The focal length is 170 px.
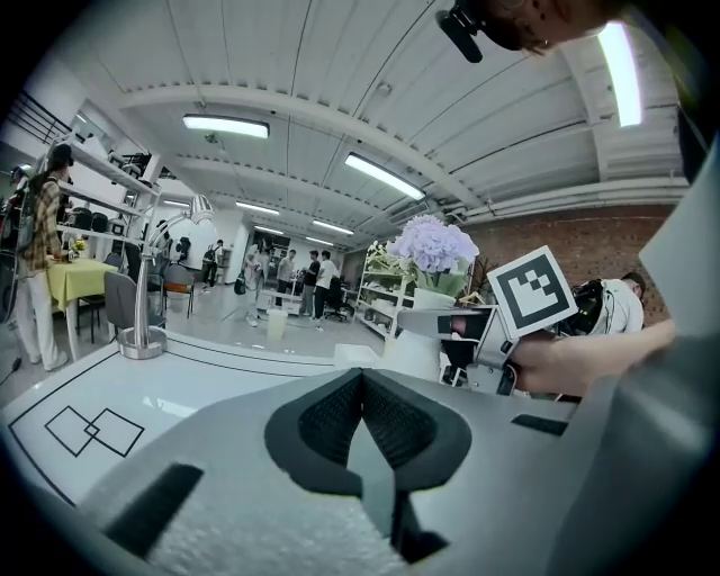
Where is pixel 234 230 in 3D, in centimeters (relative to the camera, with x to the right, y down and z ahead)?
(-376.5, -169.3, 426.0)

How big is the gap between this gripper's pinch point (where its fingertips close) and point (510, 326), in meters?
0.120

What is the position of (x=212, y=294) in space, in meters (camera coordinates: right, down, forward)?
(-3.555, 0.181, 3.306)

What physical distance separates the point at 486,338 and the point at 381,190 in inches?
132.86

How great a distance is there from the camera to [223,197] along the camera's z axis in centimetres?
366.2

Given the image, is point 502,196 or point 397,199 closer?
point 502,196

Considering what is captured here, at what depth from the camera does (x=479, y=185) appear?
2.007 metres

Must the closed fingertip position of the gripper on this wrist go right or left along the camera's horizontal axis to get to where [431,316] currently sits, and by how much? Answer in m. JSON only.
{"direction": "right", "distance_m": 0.072}

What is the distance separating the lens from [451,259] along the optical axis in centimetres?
18.5

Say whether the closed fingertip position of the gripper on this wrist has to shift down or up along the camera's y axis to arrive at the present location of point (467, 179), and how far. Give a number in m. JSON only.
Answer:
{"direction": "up", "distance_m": 1.615}

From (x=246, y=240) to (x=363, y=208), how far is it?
153.49 inches

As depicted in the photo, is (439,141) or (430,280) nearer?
(430,280)

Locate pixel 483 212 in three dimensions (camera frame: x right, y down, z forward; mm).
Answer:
(1875, -1146, 2156)

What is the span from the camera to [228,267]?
4.397 meters

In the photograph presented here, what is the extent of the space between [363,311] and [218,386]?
441.5 cm

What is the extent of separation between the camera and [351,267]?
17.648ft

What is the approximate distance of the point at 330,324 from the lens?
375.3 cm

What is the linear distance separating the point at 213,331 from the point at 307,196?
3.365m

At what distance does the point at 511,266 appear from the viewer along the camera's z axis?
124 millimetres

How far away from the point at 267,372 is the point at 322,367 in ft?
0.562

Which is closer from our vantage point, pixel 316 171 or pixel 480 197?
pixel 480 197

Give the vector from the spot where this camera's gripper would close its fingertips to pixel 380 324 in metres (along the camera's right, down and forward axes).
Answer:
(0.452, 0.821, 3.726)

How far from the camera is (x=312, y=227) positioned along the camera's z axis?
4871 mm

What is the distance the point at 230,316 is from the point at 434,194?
13.503 ft

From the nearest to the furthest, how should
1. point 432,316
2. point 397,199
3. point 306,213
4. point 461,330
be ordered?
1. point 461,330
2. point 432,316
3. point 397,199
4. point 306,213

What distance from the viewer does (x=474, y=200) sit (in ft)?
7.344

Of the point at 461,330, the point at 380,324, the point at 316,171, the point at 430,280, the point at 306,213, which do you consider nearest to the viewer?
the point at 461,330
